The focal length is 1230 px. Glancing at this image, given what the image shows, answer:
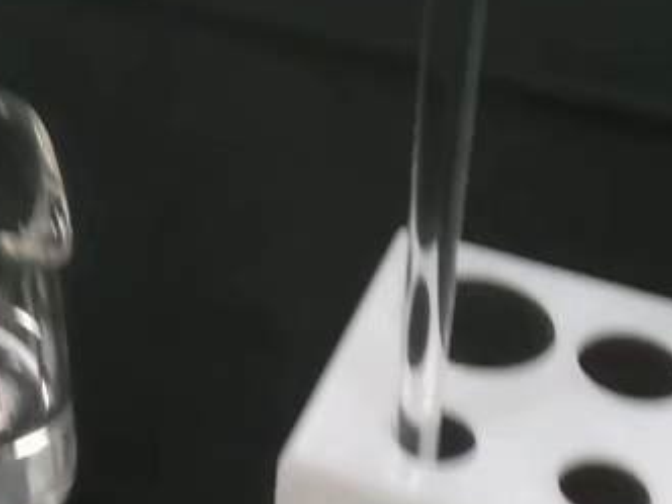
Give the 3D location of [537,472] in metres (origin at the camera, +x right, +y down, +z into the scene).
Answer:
(0.035, 0.039, 0.216)

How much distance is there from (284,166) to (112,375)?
0.118 m

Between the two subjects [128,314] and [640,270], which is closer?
[128,314]

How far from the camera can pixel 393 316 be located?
0.246m

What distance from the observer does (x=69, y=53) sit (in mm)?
487

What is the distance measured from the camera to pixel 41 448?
0.965 feet

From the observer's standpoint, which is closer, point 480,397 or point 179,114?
point 480,397

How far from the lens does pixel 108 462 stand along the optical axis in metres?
0.325

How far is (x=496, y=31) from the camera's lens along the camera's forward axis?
525 millimetres

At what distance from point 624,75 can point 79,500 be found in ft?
0.967

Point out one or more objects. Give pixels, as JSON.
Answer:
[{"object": "rod", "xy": [444, 164]}]

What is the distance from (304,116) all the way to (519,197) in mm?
88

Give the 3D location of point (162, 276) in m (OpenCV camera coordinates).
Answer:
(-0.054, 0.008, 0.385)

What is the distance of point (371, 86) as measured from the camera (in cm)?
48.4

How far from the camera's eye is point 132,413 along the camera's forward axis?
33.9 cm

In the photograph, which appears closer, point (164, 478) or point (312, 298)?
point (164, 478)

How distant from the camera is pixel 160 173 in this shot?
0.429 metres

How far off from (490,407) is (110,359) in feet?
0.522
